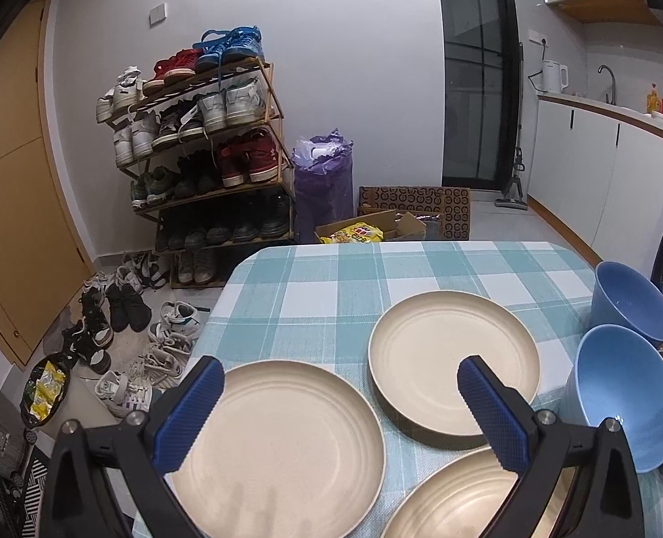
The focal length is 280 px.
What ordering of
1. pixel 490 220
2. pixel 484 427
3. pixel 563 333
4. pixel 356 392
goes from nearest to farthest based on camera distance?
1. pixel 484 427
2. pixel 356 392
3. pixel 563 333
4. pixel 490 220

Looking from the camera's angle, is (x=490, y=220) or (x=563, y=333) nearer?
(x=563, y=333)

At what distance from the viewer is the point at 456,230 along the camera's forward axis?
111.6cm

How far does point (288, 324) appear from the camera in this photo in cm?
35.3

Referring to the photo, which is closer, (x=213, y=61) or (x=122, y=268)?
(x=213, y=61)

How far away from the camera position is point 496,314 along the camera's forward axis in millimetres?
302

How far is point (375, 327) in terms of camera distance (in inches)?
11.70

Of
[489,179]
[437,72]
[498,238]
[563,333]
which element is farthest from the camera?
[489,179]

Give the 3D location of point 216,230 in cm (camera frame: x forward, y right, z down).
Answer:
(101.0, -44.4, -15.2)

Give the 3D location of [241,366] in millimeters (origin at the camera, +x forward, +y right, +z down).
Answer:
(265, -93, 100)

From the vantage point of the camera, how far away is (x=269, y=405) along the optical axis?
0.813 ft

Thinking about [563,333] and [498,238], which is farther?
[498,238]

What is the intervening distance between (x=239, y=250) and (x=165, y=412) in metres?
1.254

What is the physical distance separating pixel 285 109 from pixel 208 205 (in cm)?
50.3

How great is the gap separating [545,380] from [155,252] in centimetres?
133.5

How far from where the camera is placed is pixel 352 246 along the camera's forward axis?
49.6 centimetres

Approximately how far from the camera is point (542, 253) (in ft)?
1.418

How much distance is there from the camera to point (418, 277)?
1.336ft

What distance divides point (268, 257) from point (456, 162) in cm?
166.6

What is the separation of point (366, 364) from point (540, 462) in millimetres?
256

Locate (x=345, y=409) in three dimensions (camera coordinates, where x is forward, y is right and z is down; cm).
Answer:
(23.6, 1.2, 13.1)

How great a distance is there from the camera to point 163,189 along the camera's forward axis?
894mm

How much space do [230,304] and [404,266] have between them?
0.277m
